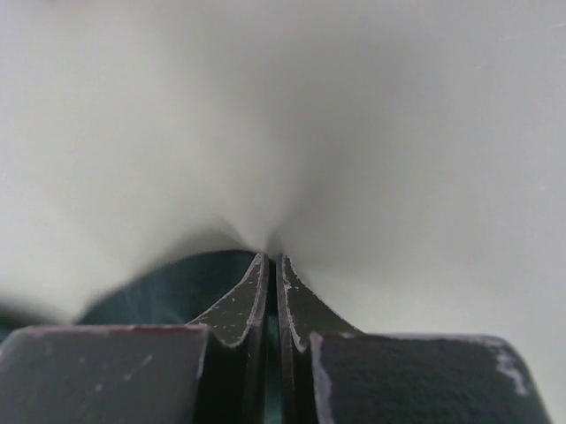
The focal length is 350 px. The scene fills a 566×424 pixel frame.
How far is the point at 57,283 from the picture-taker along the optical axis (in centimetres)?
20.6

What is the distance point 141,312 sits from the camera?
18.4 cm

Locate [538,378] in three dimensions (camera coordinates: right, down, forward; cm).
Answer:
(10.0, 6.4, 13.4)

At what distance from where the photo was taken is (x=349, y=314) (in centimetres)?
15.1

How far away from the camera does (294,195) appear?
142mm

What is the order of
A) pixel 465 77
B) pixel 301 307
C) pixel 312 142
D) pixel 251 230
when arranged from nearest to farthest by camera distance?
pixel 301 307
pixel 465 77
pixel 312 142
pixel 251 230

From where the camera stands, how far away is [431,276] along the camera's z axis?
13.5 cm

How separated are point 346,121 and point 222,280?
9.0cm

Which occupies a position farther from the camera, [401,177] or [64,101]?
[64,101]

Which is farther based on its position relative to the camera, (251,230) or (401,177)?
(251,230)

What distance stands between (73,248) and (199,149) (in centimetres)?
10.4

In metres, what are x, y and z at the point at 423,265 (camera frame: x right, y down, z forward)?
(0.055, 0.020, 0.134)

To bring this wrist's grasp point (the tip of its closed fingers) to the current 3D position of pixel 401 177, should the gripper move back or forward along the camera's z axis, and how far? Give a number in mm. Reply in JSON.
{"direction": "back", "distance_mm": 22}

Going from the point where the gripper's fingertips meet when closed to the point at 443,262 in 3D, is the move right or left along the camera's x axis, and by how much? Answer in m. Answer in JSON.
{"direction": "right", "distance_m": 0.065}

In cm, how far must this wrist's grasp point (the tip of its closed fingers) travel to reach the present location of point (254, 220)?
2.0

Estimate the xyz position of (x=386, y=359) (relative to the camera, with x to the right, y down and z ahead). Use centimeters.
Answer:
(1.0, 1.3, 3.2)

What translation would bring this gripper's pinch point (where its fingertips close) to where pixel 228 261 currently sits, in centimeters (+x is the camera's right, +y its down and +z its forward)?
(-2.2, 0.2, 1.2)

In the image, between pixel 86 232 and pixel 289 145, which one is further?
pixel 86 232

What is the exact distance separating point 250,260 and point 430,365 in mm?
130

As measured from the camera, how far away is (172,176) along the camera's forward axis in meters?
0.16

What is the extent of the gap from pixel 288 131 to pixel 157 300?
0.361 ft

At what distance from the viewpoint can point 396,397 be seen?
3.0cm

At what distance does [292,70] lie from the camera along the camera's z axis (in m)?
0.13

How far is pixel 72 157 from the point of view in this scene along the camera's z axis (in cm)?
17.2

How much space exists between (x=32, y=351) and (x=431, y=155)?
121 millimetres

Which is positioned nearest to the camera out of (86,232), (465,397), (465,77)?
(465,397)

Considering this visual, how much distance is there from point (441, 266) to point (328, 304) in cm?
5.0
